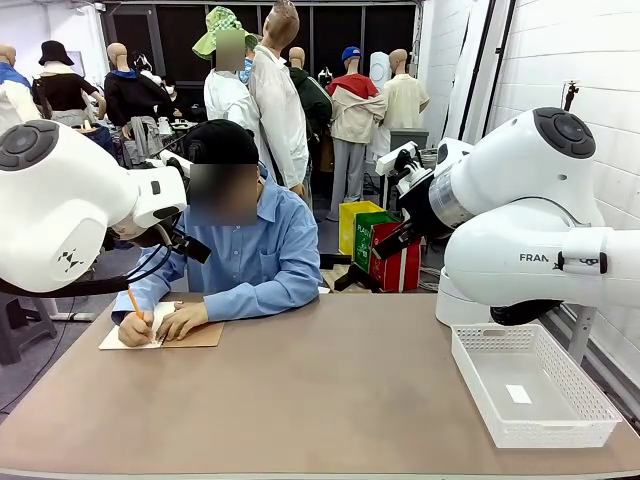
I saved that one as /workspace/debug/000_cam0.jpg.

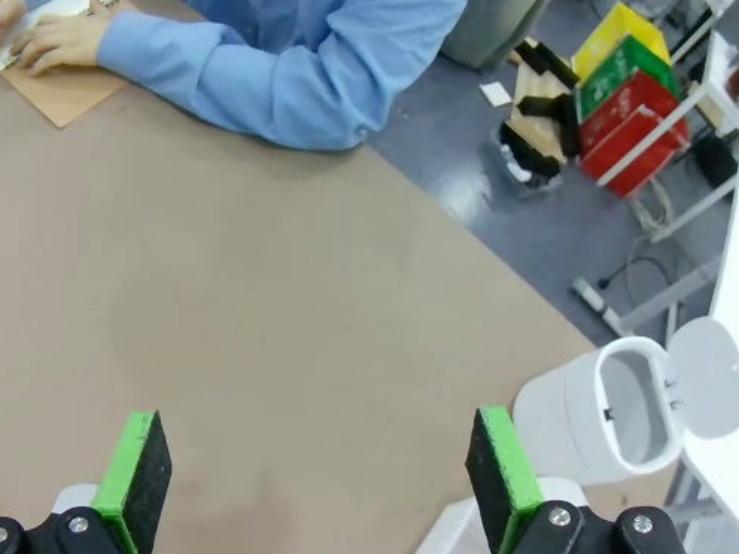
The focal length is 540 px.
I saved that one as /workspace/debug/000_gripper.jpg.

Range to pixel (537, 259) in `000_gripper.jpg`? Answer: 6.3ft
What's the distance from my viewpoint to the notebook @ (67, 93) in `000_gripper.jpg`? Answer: 1.8ft
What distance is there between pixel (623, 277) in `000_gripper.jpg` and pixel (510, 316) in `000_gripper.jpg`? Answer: 5.6ft
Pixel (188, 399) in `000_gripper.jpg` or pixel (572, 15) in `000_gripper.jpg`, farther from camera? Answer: Pixel (572, 15) in `000_gripper.jpg`
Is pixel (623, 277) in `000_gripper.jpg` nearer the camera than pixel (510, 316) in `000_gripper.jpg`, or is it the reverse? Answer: Pixel (510, 316) in `000_gripper.jpg`
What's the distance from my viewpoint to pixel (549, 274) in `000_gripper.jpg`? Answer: 6.3ft
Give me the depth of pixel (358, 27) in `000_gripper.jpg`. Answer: 1.8ft
